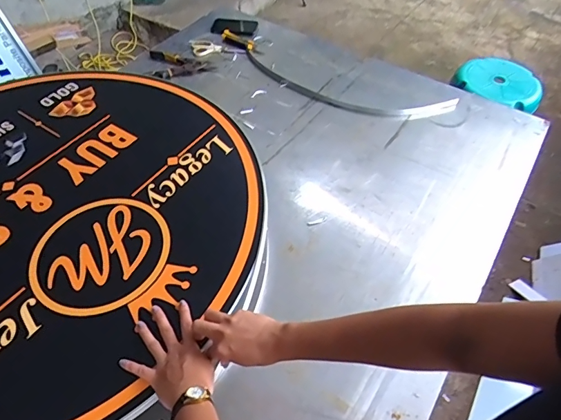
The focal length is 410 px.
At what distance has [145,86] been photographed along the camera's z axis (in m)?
1.05

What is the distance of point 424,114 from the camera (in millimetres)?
1207

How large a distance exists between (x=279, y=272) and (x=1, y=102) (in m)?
0.80

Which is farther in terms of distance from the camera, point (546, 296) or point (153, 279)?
point (546, 296)

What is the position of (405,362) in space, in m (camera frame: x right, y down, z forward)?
(0.143, 0.174, 0.466)

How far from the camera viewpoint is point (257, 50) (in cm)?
150.9

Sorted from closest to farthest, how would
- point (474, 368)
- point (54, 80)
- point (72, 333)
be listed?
1. point (474, 368)
2. point (72, 333)
3. point (54, 80)

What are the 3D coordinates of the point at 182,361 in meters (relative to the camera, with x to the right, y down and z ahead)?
(-0.135, 0.210, 0.564)

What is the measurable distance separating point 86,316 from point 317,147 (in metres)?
0.72

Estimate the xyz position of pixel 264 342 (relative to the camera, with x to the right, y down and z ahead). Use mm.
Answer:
(-22, 178, 547)

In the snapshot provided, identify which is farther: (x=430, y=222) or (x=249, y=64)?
(x=249, y=64)

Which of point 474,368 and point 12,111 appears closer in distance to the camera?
point 474,368

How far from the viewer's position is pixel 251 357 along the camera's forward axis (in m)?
0.55

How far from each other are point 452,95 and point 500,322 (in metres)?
1.05

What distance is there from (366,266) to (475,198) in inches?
13.76

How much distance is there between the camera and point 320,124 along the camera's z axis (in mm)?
1192

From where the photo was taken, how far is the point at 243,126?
1213 mm

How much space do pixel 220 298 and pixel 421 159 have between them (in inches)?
27.49

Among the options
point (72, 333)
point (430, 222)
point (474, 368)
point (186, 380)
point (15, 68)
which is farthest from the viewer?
point (15, 68)

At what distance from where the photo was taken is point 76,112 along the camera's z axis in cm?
97.5

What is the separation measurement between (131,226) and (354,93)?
34.40 inches

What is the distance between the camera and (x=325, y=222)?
960mm

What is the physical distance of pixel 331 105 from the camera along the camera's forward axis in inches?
50.87
